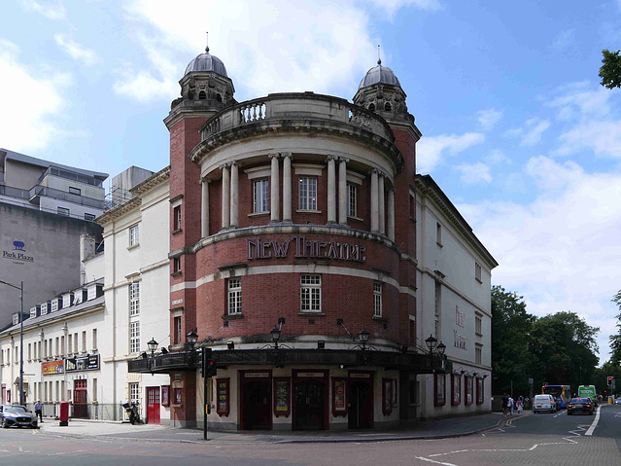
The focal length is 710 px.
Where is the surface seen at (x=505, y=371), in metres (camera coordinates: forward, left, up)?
(75.55, -20.85, -14.73)

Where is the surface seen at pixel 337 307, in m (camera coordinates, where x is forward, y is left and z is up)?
(32.81, -1.26, -3.47)

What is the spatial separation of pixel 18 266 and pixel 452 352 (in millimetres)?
40521

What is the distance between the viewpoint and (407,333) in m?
40.3

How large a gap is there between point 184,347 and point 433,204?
20.3 meters

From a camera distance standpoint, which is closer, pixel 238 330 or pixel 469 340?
pixel 238 330

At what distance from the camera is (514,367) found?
75.2 meters

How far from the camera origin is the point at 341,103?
34.7 meters

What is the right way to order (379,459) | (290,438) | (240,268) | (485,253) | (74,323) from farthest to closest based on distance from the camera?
(485,253), (74,323), (240,268), (290,438), (379,459)

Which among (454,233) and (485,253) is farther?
(485,253)

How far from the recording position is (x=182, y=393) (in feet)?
121

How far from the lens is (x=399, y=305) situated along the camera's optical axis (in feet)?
131

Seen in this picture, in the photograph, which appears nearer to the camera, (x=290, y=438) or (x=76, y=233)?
(x=290, y=438)

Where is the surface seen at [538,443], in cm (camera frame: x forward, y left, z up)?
(2649, -855, -786)

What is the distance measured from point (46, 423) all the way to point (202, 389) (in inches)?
621

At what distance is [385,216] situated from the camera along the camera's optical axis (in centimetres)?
3806

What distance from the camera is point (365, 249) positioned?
3415 centimetres

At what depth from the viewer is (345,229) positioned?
33436 millimetres

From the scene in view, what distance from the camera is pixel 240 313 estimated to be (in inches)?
1294

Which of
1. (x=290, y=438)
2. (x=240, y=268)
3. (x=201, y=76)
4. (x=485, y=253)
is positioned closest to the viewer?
(x=290, y=438)

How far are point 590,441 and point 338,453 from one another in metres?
11.3

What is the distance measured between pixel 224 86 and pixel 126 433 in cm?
1926

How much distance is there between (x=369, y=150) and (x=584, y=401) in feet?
111
